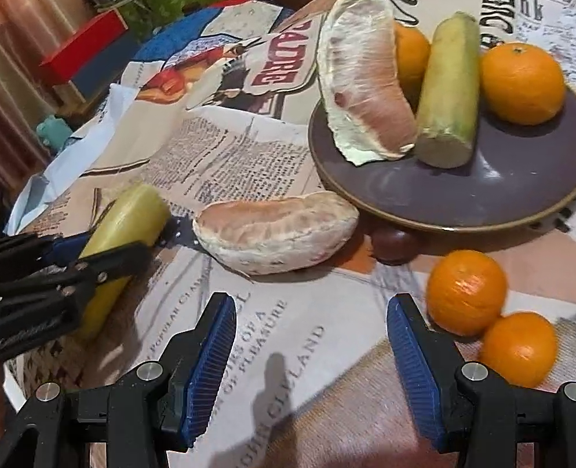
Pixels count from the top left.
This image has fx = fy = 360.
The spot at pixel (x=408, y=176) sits 20 centimetres from the camera.
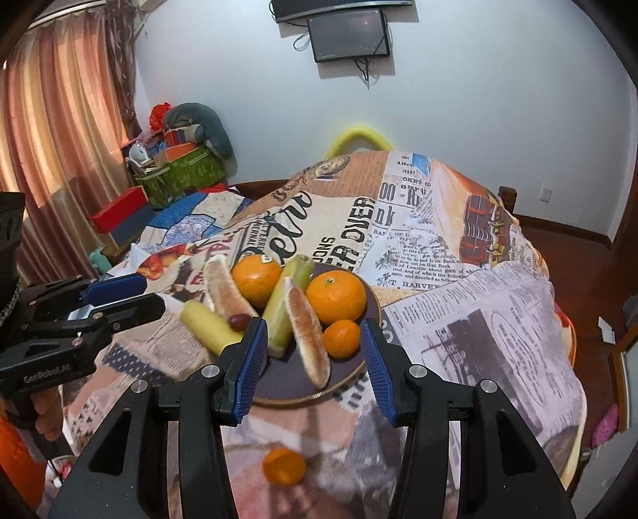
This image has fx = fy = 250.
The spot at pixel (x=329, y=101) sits 117 centimetres from the camera.
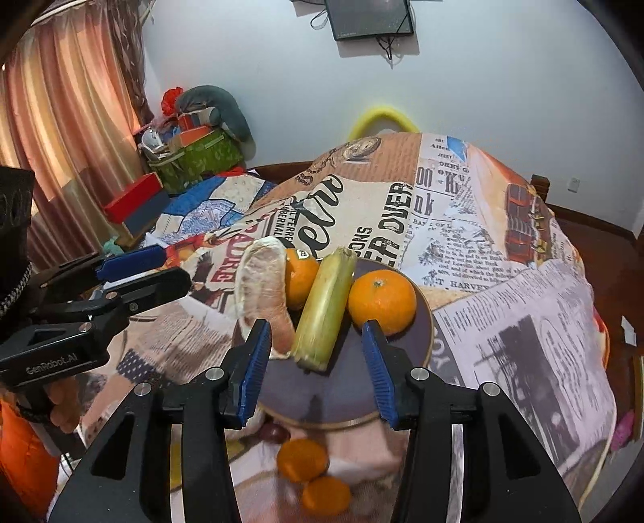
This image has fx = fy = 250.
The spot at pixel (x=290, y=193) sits 56 centimetres from the camera.
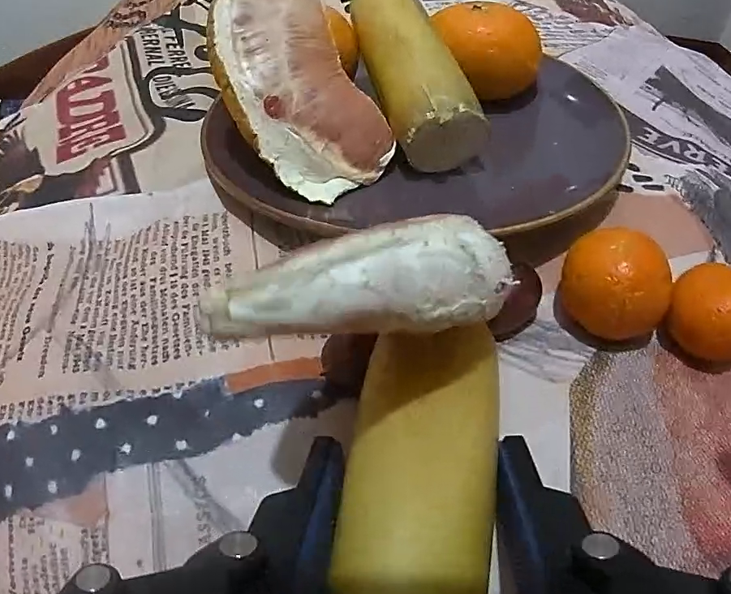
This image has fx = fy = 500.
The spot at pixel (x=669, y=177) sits 20 centimetres from the camera.
